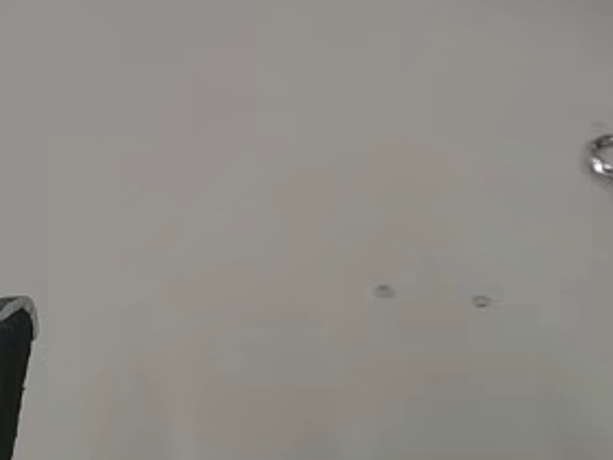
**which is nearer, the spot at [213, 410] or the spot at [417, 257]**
the spot at [213, 410]

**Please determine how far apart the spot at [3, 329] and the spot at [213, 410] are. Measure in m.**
about 0.08 metres

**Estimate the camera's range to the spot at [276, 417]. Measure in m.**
about 0.17 metres

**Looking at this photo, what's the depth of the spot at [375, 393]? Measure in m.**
about 0.17 metres

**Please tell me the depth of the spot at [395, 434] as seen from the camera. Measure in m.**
about 0.17 metres

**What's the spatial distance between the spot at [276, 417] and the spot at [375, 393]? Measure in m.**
about 0.02 metres

